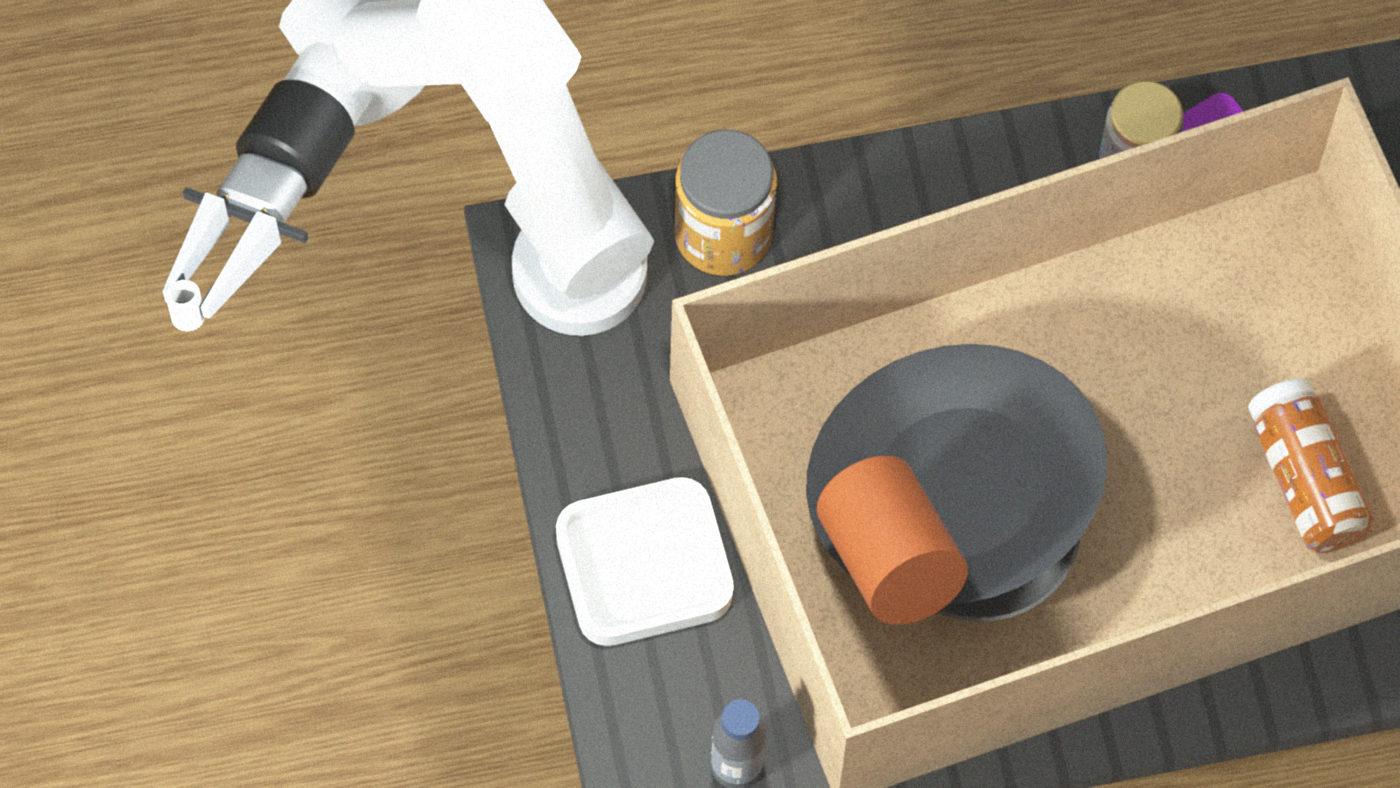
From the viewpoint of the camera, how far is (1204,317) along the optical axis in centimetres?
433.4

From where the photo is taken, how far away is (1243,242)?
4.36 meters

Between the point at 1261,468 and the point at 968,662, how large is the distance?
1.002 ft

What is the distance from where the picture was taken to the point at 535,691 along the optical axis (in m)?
4.84

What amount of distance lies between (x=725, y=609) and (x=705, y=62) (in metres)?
1.01

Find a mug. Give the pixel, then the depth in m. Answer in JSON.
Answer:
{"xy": [891, 540], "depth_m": 4.027}

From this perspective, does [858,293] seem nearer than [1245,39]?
Yes

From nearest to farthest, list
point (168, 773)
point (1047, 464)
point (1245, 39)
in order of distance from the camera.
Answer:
1. point (1047, 464)
2. point (168, 773)
3. point (1245, 39)

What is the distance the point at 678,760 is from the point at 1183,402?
0.53 metres

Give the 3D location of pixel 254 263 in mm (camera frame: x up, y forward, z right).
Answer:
(101, 3940, -345)

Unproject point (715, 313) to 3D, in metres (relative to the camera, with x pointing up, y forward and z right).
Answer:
(0.066, 4.190, 0.013)

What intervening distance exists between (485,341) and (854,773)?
99.8cm

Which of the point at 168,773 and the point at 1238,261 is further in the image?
the point at 168,773

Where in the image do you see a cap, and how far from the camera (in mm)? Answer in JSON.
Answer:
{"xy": [185, 305], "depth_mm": 3895}

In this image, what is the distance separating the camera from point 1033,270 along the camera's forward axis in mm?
4348

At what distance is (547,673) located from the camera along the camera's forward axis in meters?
4.84

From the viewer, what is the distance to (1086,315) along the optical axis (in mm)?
4333

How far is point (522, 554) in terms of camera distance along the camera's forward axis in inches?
192.47

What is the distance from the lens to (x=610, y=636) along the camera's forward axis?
13.762 ft
